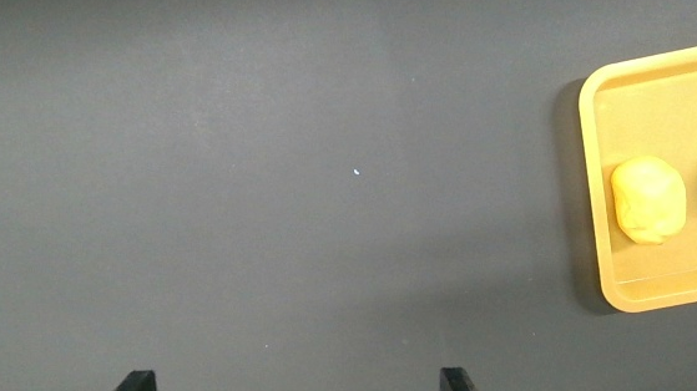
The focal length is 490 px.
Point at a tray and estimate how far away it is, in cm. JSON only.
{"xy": [657, 106], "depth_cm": 50.6}
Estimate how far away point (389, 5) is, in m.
0.50
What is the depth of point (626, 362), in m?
0.55
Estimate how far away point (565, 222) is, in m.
0.53
